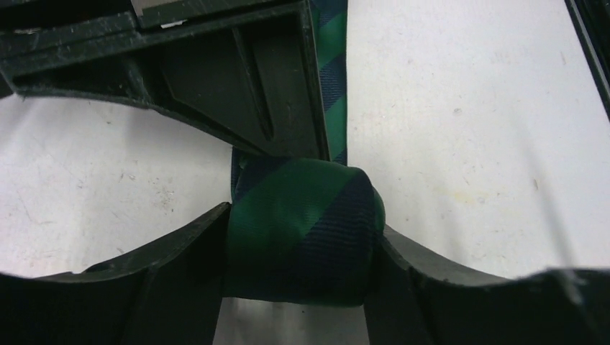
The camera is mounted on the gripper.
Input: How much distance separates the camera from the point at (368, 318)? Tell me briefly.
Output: It's roughly 4.6 inches from the lens.
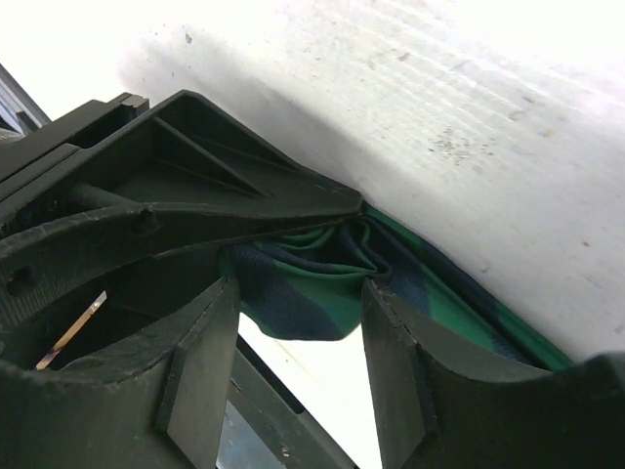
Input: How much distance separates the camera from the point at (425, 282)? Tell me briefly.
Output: It's roughly 6.1 inches from the lens.
